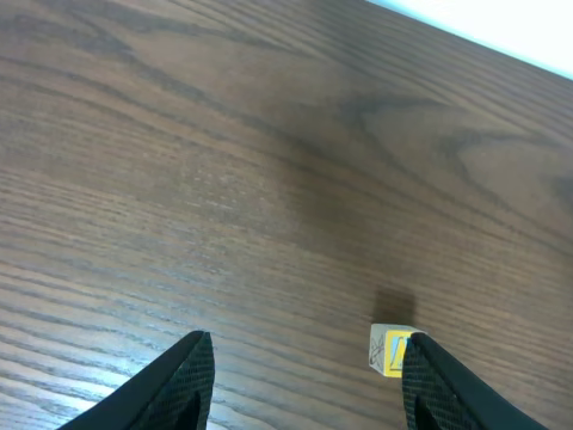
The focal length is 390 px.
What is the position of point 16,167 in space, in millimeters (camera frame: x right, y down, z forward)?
(-178, -31, 263)

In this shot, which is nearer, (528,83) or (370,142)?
(370,142)

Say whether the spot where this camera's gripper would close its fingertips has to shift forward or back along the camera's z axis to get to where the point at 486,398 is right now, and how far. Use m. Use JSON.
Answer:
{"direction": "back", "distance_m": 0.034}

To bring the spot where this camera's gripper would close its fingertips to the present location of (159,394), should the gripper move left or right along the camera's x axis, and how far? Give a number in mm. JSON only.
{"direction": "left", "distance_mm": 25}

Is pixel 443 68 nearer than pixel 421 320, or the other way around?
pixel 421 320

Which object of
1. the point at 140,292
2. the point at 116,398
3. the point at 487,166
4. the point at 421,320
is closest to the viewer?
the point at 116,398

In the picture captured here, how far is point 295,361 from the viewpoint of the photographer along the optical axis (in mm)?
271

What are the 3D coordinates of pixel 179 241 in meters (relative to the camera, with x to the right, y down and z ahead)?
(-0.073, 0.019, 0.271)

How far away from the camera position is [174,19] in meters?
0.290

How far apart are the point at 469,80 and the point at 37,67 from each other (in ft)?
1.077

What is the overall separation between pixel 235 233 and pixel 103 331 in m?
0.106

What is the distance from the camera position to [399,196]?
29.6 cm

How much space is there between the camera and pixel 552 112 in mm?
325

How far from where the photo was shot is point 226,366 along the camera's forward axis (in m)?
0.264

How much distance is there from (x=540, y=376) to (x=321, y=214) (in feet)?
0.709

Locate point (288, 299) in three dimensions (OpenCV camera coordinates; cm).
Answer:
(0.2, 6.0, 27.5)

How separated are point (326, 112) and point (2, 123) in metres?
0.222

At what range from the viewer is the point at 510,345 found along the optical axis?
293 mm

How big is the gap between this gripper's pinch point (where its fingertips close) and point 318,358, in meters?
0.191

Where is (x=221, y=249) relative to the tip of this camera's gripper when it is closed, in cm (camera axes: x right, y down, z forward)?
(-4.9, -1.0, 17.9)

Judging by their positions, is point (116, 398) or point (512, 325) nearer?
point (116, 398)

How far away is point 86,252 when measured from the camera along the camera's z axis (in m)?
0.262

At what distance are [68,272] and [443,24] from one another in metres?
0.346

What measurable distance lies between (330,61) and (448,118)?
10.7 centimetres

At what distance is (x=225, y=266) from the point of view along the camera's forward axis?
272 millimetres

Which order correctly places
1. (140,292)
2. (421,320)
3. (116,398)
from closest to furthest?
(116,398)
(140,292)
(421,320)

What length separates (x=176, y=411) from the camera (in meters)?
0.074
